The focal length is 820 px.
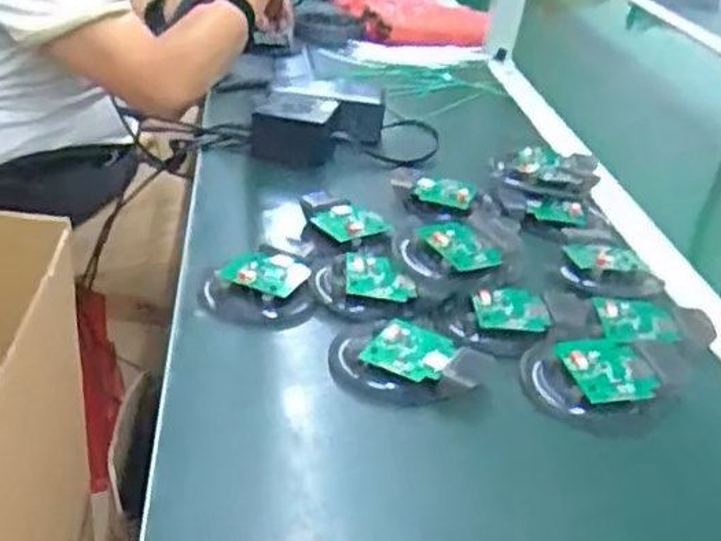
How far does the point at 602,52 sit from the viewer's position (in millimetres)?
2276

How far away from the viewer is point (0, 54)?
995mm

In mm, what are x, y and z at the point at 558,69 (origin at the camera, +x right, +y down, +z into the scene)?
(526, -537, 2388)

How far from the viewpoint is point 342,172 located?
2.943 feet

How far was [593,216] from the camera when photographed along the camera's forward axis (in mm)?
818

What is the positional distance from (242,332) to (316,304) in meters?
0.066

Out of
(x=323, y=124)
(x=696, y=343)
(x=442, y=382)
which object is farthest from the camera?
(x=323, y=124)

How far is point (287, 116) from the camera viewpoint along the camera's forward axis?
0.881m

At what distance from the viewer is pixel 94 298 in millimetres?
1223

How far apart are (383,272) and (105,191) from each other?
61.5 centimetres

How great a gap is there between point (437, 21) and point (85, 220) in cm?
62.4

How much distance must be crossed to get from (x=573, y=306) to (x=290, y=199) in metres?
0.369

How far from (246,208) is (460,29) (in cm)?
56.6

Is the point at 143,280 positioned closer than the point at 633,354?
No

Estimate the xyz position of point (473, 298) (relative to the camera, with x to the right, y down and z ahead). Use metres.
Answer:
(0.083, 0.023, 0.634)

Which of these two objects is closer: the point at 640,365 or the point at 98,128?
the point at 640,365

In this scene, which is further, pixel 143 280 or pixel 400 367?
pixel 143 280

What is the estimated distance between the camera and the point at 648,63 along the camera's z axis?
7.231 ft

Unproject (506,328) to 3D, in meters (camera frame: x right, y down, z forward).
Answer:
(0.105, 0.044, 0.618)

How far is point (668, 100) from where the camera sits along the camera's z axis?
7.376 feet

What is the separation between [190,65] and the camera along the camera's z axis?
1.008 m

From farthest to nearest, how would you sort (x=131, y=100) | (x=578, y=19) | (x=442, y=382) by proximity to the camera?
(x=578, y=19) → (x=131, y=100) → (x=442, y=382)

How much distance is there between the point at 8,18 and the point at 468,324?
2.244 ft
